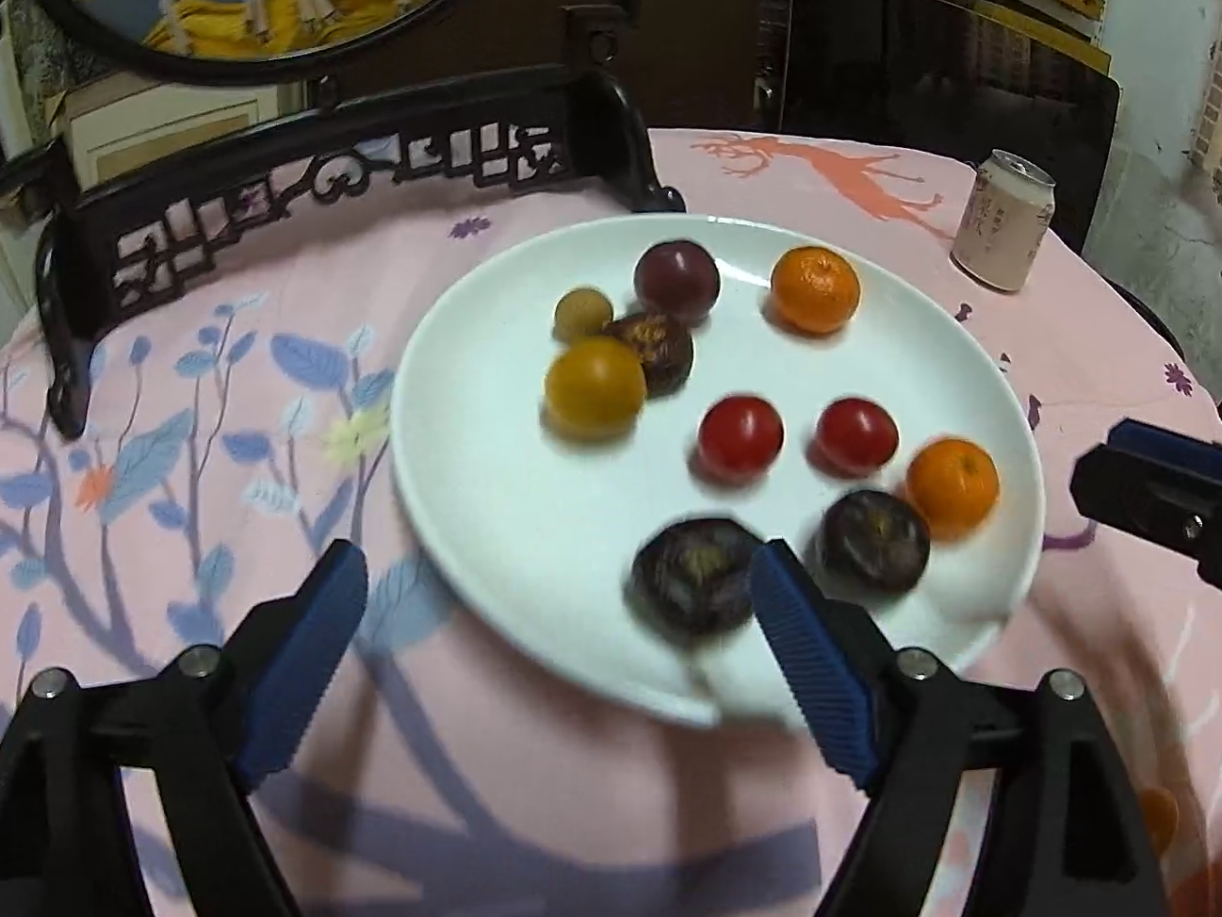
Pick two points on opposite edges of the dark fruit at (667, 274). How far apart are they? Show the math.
Physical size: about 4.0 cm
Endpoints: (637, 264), (718, 292)
Size in pixels = sqrt((718 - 637)^2 + (292 - 264)^2) = 86 px
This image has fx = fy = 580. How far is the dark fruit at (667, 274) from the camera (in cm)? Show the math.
Depth = focal length * physical size / size in pixels = 580 * 4.0 / 86 = 27.0 cm
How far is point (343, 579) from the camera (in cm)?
10.4
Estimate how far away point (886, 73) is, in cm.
86.2
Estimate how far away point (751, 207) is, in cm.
38.2
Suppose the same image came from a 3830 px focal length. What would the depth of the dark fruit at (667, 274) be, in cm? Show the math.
Depth = focal length * physical size / size in pixels = 3830 * 4.0 / 86 = 178.1 cm
